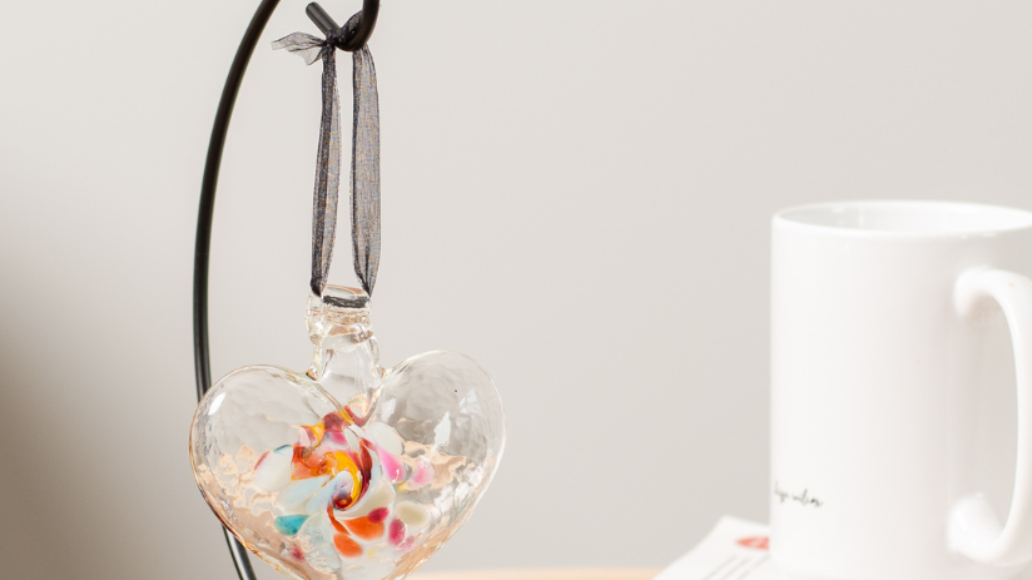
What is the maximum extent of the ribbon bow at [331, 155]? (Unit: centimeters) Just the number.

7.2

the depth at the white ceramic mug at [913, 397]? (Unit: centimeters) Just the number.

75.6

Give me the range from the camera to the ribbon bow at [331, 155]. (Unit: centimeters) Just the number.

66.0

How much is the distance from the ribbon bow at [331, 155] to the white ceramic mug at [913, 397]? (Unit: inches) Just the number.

8.2

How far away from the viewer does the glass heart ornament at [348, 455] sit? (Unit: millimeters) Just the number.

654

